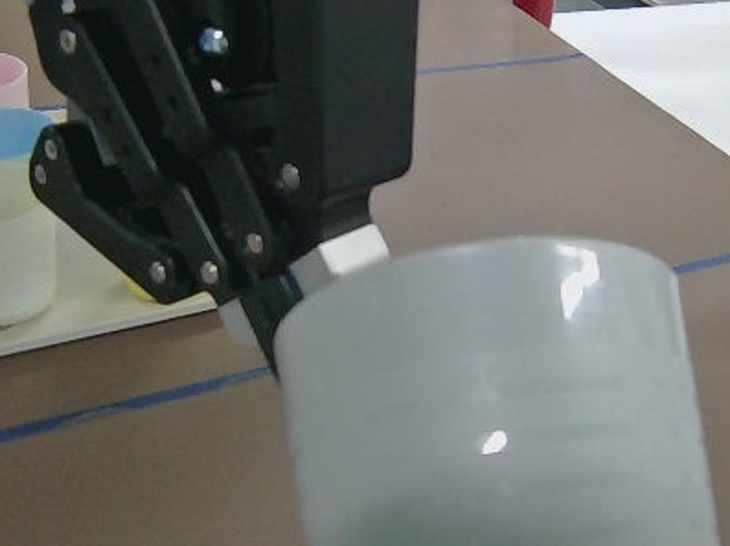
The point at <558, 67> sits 972 mm from the camera.
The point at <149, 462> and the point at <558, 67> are 686 mm apart.
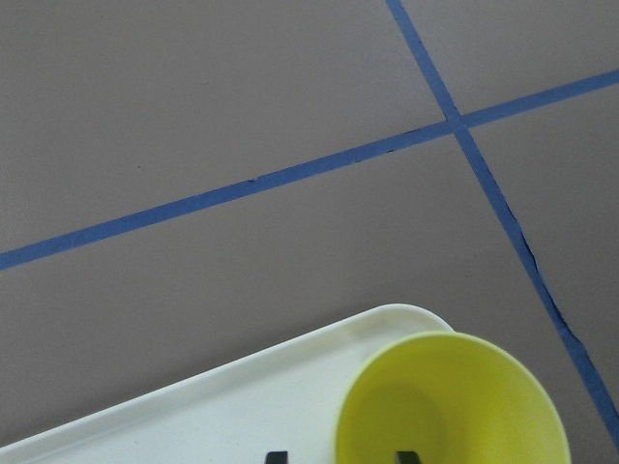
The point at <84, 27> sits 303 mm from the camera.
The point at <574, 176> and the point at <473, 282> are 96 mm apart.
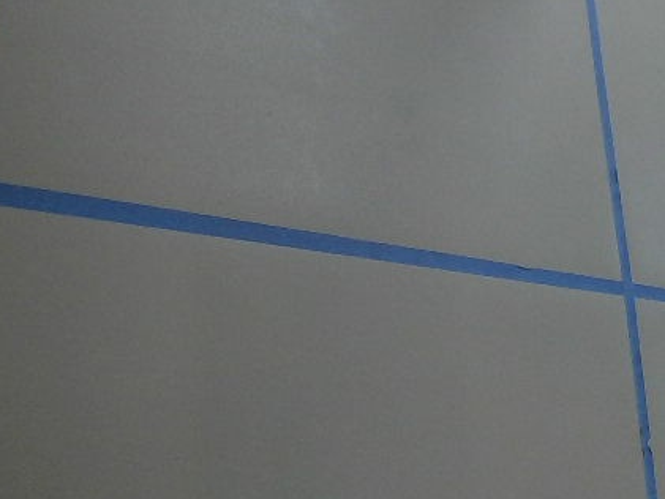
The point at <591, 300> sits 465 mm from the camera.
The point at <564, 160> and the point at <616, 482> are 210 mm apart.
